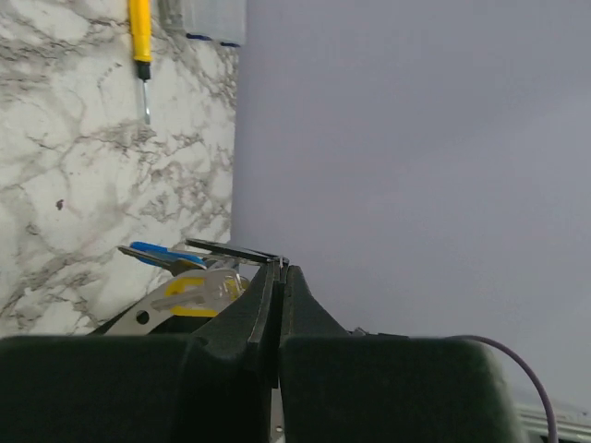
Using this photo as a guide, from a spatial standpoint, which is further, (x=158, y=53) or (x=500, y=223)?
(x=500, y=223)

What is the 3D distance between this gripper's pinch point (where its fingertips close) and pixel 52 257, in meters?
0.266

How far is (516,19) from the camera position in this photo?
0.639 meters

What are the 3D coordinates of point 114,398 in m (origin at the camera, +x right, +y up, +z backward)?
(-0.016, -0.015, -0.031)

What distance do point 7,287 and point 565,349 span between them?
93.4 centimetres

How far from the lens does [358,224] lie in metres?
0.764

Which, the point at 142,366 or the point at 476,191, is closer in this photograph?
the point at 142,366

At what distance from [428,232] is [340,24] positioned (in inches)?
17.55

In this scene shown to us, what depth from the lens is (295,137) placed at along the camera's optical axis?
74.8 cm

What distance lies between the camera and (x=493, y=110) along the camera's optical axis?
67.3 centimetres

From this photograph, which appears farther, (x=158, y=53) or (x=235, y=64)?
(x=235, y=64)

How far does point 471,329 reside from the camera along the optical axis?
771mm

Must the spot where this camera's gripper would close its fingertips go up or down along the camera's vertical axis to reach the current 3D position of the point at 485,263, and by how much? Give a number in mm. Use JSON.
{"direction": "down", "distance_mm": 58}

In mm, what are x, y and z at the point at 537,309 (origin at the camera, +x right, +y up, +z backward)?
(493, -173, -738)

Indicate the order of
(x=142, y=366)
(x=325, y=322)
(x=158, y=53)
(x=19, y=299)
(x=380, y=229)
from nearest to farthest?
(x=142, y=366)
(x=325, y=322)
(x=19, y=299)
(x=158, y=53)
(x=380, y=229)

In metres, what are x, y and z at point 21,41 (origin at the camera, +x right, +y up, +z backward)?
(-0.203, 0.136, -0.263)

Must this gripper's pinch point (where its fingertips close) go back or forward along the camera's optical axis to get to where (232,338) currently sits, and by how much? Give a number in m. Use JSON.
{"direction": "back", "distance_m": 0.074}

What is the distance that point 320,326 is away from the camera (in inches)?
3.29

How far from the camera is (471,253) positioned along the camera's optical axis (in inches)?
28.97

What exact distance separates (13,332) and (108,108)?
221 mm

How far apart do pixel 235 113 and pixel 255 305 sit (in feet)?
2.229

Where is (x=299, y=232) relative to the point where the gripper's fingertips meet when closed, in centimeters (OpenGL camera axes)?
(0.9, 0.5, -63.9)

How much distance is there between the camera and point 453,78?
677mm

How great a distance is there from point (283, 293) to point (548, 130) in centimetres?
74.9

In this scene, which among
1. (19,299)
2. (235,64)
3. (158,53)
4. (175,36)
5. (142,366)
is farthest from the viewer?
(235,64)

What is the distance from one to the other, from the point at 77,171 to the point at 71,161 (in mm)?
10

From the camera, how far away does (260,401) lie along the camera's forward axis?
68 mm
